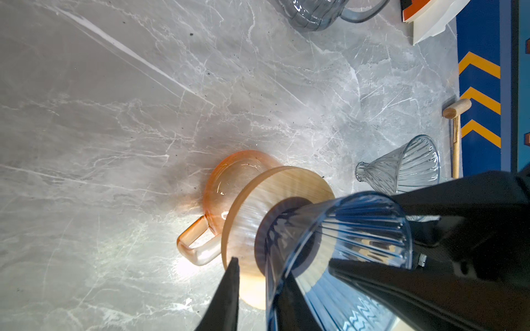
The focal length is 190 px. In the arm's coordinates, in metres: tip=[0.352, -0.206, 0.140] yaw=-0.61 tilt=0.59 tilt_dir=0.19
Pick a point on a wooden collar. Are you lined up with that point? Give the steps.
Wooden collar: pixel (258, 200)
Going straight down, the gripper lands at: (238, 245)
Offset right in the picture ~ 0.014 m
Offset up in the picture ~ 0.026 m
Picture right, in the arm's axes = (cos(yaw), sin(yaw)) = (cos(-0.61), sin(-0.61)) = (0.820, -0.573)
Picture up, in the arm's axes = (-sin(yaw), cos(yaw)) = (0.573, 0.820)
Move = offset right * picture right + offset up * picture up = 0.014 * (0.820, -0.573) + 0.026 * (0.573, 0.820) = (0.026, 0.013) m
Target = tip + move = (0.352, -0.206) + (0.026, 0.013) = (0.378, -0.193) m
Length of the move = sqrt(0.026**2 + 0.013**2) = 0.029 m
Lined up (within 0.02 m)? 0.029 >= 0.02, so no
